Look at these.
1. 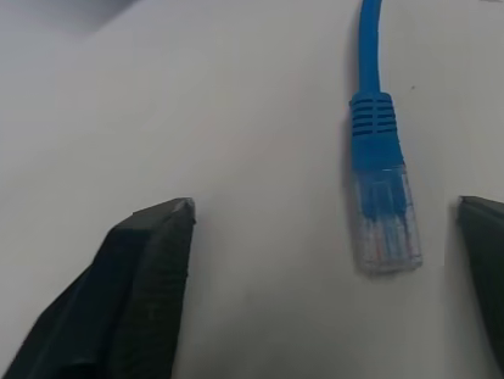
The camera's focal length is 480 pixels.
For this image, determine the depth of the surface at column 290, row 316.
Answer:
approx. 9.3 centimeters
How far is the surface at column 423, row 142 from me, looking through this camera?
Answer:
approx. 10.9 centimeters
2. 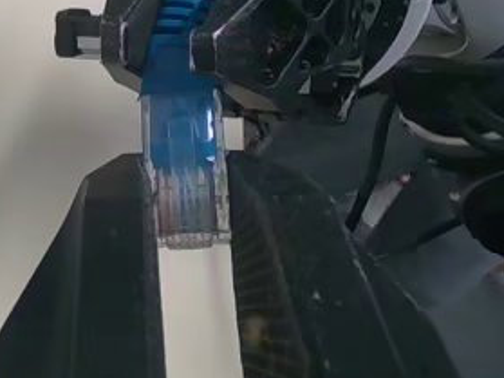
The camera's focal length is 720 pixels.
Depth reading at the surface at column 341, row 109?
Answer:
approx. 15.6 centimeters
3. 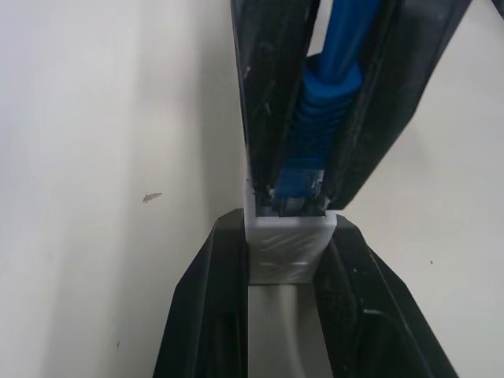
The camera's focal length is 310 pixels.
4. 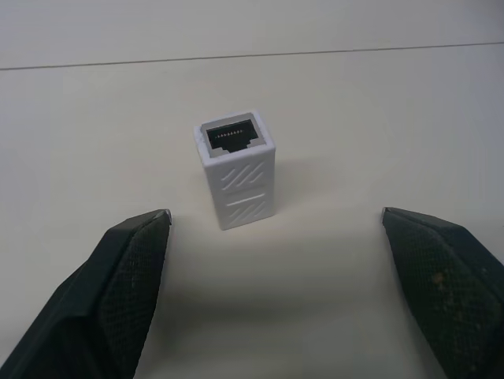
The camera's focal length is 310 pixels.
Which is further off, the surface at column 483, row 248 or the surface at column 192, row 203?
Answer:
the surface at column 192, row 203
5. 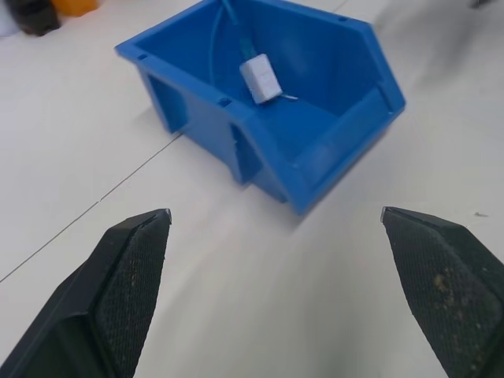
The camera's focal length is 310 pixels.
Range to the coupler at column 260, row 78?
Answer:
approx. 27.2 centimeters
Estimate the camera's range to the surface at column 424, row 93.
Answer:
approx. 27.1 centimeters
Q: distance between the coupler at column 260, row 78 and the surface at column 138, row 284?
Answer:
approx. 23.5 centimeters
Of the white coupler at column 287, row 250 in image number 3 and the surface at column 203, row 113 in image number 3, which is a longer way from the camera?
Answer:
the surface at column 203, row 113 in image number 3
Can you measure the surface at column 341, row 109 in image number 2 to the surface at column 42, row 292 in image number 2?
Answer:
approx. 10.0 centimeters
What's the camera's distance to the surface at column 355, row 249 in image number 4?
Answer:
approx. 10.2 centimeters
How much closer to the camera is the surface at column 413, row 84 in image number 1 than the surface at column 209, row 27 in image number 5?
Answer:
15.6 centimeters
